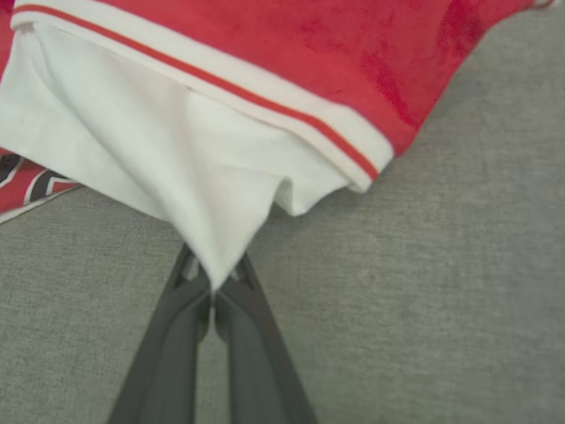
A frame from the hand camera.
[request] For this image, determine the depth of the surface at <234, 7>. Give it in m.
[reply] It's 0.13 m away.
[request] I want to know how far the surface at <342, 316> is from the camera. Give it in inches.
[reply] It's roughly 5 in from the lens.
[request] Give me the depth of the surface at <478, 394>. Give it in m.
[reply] Its depth is about 0.12 m.
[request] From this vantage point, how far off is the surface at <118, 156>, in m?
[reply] About 0.10 m.
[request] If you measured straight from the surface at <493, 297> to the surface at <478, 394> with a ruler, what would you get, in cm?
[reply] It's about 3 cm.
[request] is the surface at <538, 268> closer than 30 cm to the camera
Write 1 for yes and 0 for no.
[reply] 1
